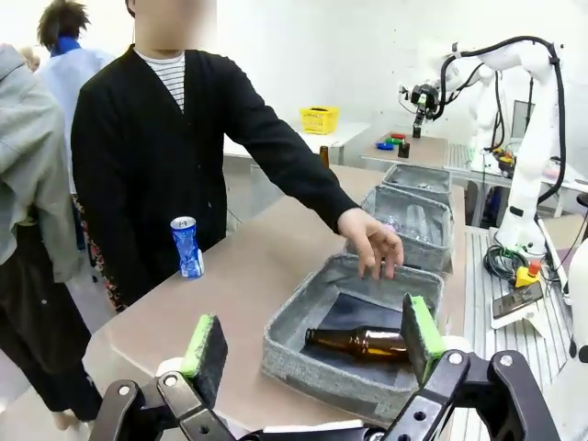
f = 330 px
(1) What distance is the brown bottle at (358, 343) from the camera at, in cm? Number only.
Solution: 48.4
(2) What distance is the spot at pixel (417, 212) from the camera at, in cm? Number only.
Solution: 89.2
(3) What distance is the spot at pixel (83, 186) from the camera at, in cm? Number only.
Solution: 59.0
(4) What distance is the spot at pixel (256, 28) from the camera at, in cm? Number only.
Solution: 228.7
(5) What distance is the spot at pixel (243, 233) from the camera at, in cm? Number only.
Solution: 87.3
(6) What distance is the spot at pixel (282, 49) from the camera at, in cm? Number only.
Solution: 265.7
